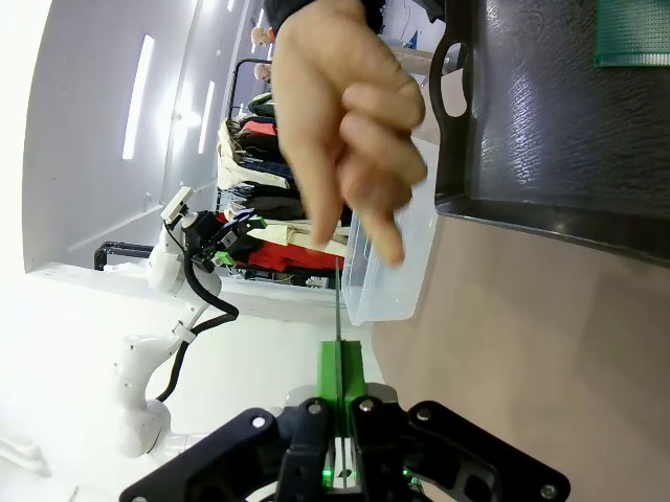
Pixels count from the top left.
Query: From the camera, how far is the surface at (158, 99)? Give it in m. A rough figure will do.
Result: 3.2 metres
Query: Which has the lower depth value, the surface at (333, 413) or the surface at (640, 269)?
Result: The surface at (333, 413)
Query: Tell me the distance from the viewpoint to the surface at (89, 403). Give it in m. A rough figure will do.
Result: 1.8 metres
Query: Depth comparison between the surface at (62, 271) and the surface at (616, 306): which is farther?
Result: The surface at (62, 271)
